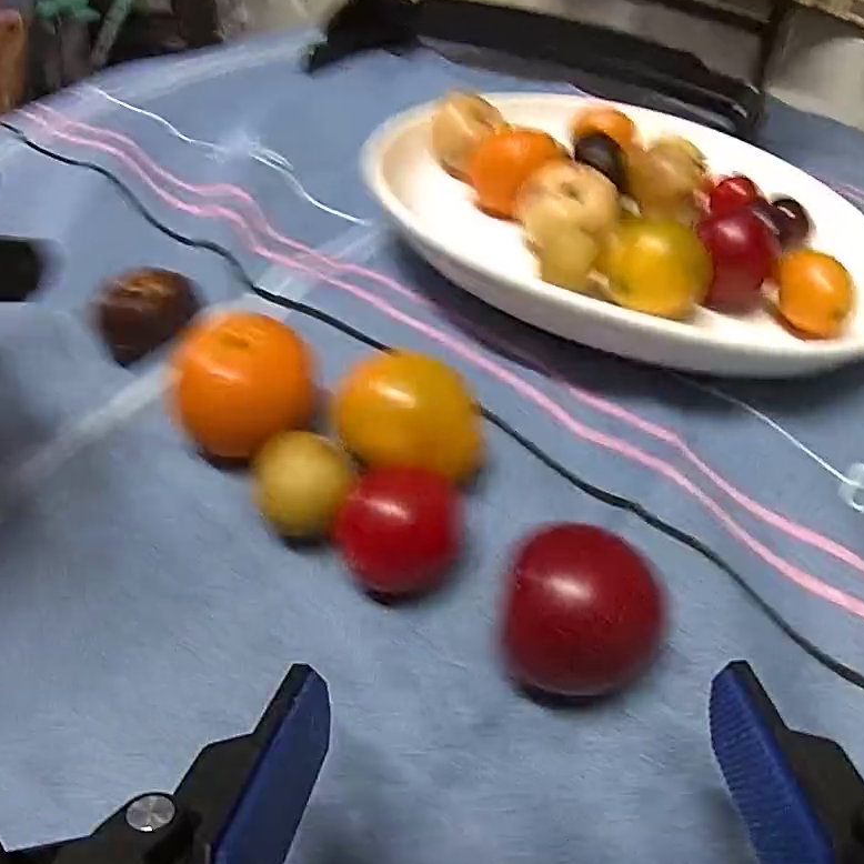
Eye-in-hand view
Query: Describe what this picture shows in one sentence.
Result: A gripper with blue-padded jaws reaches over a blue cloth with pink, black and white lines, where several round fruit-like items lie in front of a white dish holding more of them.
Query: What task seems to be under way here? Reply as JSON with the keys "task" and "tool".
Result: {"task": "picking up round fruit-like items from the cloth, probably to move them to or from the dish", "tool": "two-jawed gripper"}
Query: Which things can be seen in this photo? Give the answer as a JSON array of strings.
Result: ["white dish", "orange round fruits", "red round fruits", "yellow round fruits", "dark brown round item", "blue cloth with pink, black and white lines", "black gripper jaws with blue pads"]
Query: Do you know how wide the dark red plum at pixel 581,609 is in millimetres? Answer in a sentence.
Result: The dark red plum at pixel 581,609 has a width of 35 millimeters.
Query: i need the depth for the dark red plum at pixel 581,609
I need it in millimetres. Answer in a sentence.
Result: The picture puts the dark red plum at pixel 581,609 at a depth of 138 millimeters.
